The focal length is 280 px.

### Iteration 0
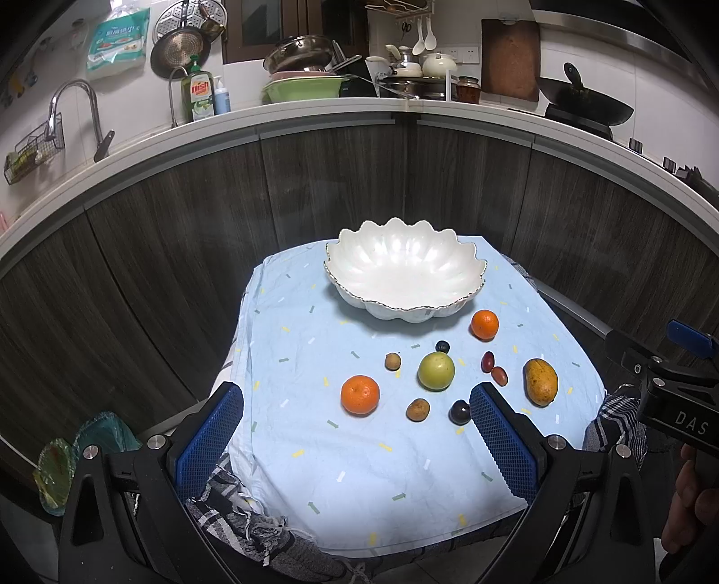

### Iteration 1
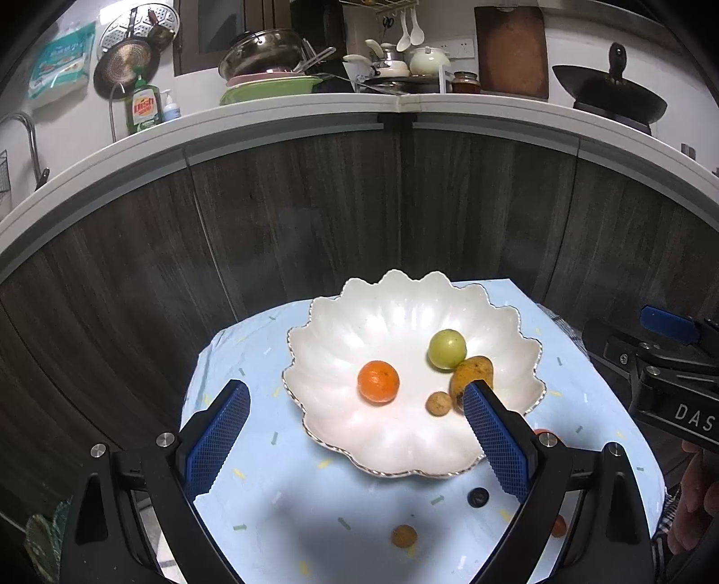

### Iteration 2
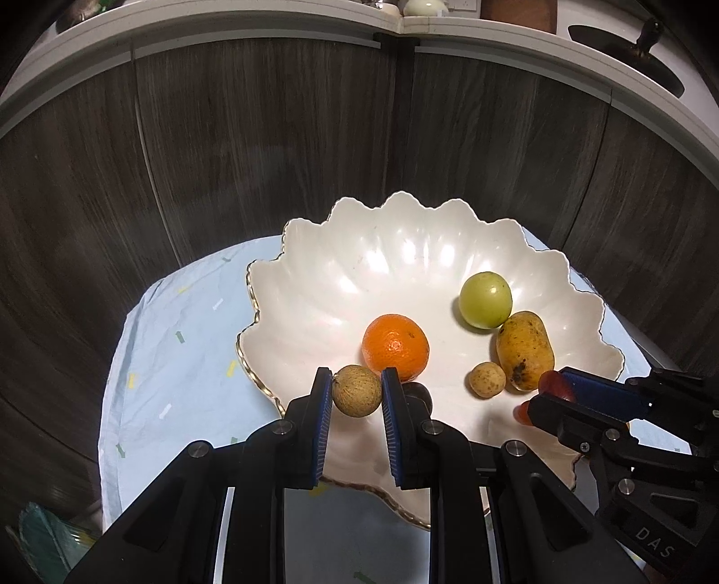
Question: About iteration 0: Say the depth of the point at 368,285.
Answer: Around 503 mm.

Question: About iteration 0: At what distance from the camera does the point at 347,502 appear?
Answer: Around 232 mm.

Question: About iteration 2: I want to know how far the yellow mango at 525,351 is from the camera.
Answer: 170 mm, roughly.

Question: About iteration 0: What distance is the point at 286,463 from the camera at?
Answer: The camera is 265 mm from the point at 286,463.

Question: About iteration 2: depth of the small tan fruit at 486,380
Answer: It's 169 mm away.

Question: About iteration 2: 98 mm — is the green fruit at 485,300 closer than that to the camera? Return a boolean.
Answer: False

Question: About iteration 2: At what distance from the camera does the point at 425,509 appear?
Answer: It's about 89 mm away.

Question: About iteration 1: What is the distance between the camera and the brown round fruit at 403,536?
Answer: The camera is 169 mm from the brown round fruit at 403,536.

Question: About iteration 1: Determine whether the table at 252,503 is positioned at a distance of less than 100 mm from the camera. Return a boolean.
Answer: False

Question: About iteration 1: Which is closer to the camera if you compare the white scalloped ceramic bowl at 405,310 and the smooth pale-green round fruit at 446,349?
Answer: The closer one is the smooth pale-green round fruit.

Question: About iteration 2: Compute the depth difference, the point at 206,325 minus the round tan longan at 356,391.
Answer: Something like 115 mm.

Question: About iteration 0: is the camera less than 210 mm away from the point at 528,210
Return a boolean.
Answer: False

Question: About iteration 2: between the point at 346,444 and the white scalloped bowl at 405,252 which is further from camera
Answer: The white scalloped bowl at 405,252 is deeper.

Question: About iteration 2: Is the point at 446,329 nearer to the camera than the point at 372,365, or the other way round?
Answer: It's the point at 372,365.

